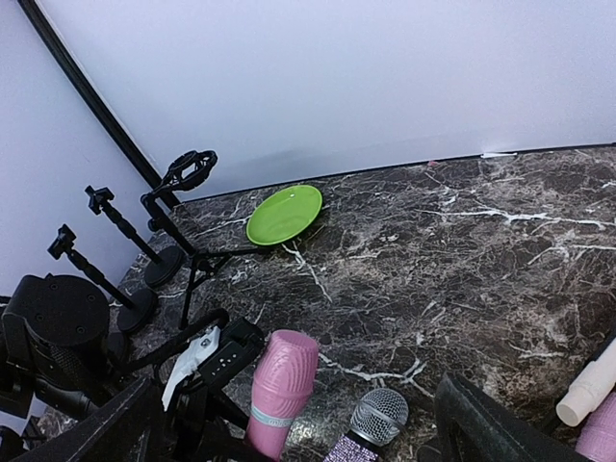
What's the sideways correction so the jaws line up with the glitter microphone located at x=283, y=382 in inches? Left by 0.4 in
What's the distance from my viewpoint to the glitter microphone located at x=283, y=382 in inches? ~8.2 in
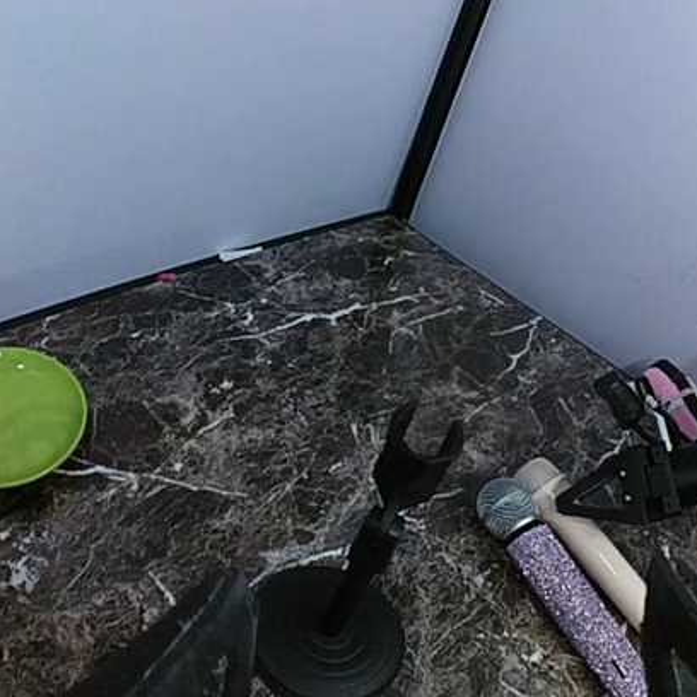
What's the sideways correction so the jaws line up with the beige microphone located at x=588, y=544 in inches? Right by 5.0 in
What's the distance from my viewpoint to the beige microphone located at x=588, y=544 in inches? ~18.0 in
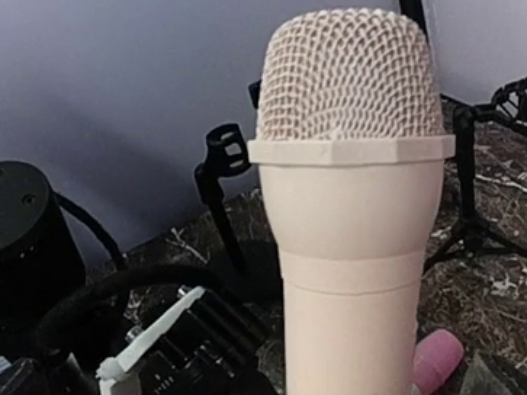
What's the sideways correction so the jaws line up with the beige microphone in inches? Right by 0.7 in
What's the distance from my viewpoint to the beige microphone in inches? ~3.9 in
